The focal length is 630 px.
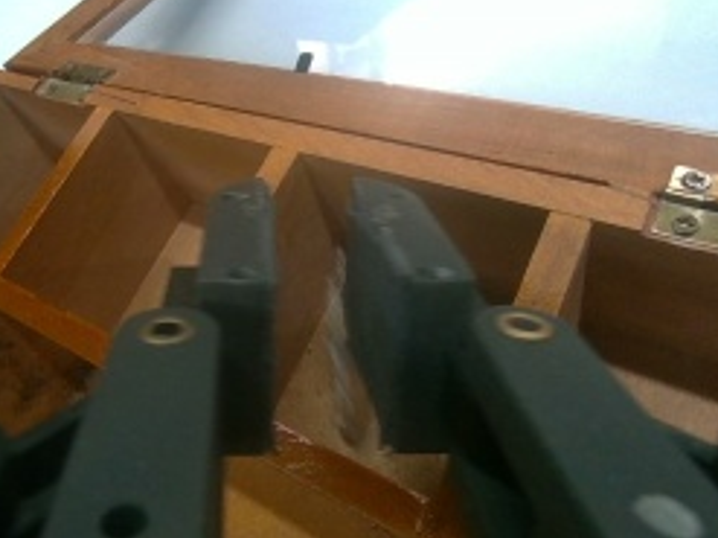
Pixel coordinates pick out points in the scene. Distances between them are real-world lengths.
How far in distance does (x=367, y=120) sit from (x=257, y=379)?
8.2 centimetres

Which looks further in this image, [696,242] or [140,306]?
[140,306]

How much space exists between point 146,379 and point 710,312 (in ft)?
0.355

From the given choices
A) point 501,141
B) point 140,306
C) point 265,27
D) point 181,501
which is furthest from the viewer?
point 265,27

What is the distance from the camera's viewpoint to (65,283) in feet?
0.561

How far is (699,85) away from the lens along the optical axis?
7.33 inches

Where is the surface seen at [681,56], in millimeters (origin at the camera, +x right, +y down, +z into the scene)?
(91, -61, 192)

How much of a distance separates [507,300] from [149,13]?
0.214 m

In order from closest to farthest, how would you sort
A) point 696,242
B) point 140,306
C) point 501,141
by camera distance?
point 696,242, point 501,141, point 140,306

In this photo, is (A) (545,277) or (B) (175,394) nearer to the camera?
(B) (175,394)

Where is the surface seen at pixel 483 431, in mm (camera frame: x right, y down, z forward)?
(14, 19, 77)

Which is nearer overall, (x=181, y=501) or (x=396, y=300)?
(x=181, y=501)

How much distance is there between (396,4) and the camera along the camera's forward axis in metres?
0.231

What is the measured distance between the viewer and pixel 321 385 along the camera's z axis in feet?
0.565

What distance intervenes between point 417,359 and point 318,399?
9.3cm

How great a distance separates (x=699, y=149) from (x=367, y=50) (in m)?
0.129

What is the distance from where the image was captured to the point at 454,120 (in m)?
0.142

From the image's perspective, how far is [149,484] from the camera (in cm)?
5.0

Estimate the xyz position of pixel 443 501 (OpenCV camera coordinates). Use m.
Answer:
(0.011, 0.031, 0.089)

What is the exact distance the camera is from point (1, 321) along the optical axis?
0.156m

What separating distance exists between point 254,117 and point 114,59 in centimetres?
6.7

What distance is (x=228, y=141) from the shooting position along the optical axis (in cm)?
15.4

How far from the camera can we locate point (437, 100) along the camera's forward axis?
14.8 centimetres
